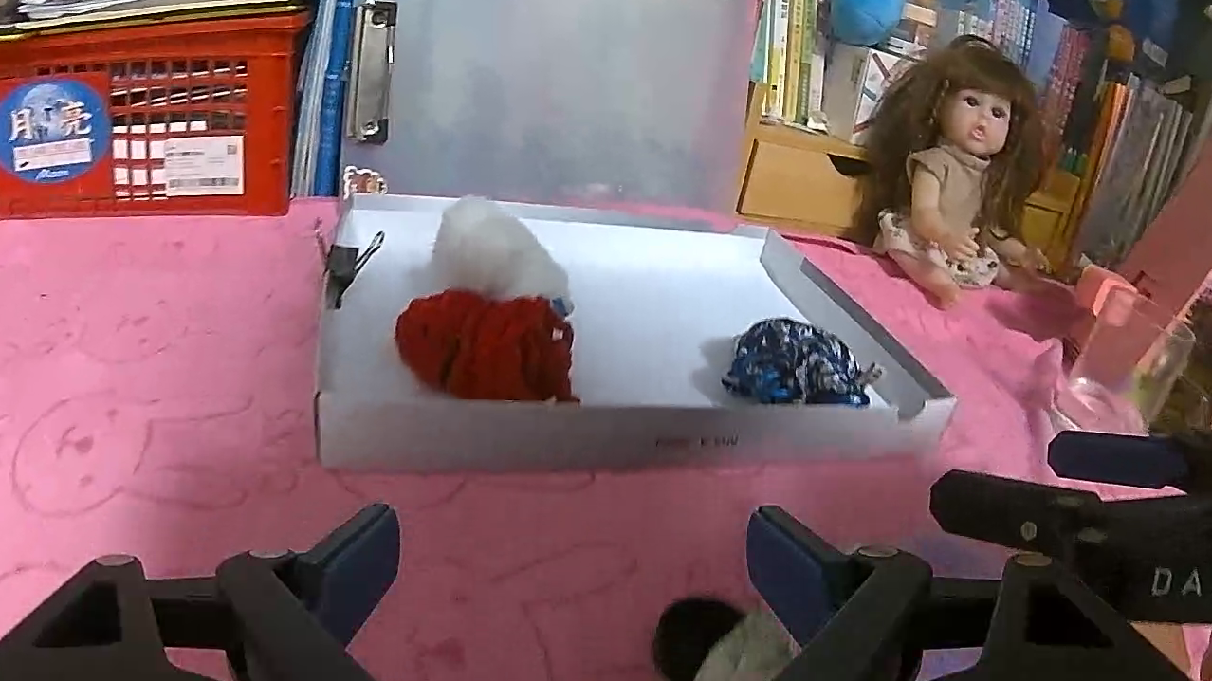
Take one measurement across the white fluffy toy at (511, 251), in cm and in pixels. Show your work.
True size ≈ 5.7 cm
Edges: (435, 238), (555, 260)
Apparent size = √((555 − 435)² + (260 − 238)²) = 122 px
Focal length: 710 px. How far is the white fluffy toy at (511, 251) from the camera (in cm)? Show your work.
Depth = focal length × true size / apparent size = 710 × 5.7 / 122 = 33.2 cm
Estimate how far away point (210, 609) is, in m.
0.08
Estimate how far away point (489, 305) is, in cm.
29.7
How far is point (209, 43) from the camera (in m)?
0.40
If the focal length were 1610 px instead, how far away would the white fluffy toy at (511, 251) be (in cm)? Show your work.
Depth = focal length × true size / apparent size = 1610 × 5.7 / 122 = 75.2 cm
